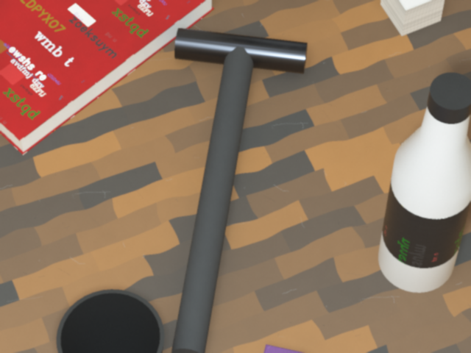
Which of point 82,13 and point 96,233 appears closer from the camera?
point 96,233

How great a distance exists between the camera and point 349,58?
127.6 centimetres

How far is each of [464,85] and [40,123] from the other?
1.274ft

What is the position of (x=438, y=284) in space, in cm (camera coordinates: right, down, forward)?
(15.7, 8.4, 115.7)

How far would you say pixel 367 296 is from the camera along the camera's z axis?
1.157 meters

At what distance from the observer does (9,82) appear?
1.236 m

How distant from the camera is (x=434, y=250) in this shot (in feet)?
3.614

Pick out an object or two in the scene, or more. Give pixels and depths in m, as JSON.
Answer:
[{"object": "bottle", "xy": [430, 192], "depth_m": 1.037}]

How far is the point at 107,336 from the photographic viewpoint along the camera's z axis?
1095 mm

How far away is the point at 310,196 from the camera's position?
3.952 ft

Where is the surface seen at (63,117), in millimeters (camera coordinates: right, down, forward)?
(-142, -49, 1237)

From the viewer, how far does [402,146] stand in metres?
1.052

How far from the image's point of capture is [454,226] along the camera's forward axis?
1.080 metres

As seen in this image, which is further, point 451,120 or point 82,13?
point 82,13

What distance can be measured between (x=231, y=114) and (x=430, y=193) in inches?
9.22

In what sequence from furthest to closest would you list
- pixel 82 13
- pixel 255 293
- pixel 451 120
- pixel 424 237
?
pixel 82 13 → pixel 255 293 → pixel 424 237 → pixel 451 120

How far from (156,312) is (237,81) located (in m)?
0.262

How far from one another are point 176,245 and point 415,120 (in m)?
0.229
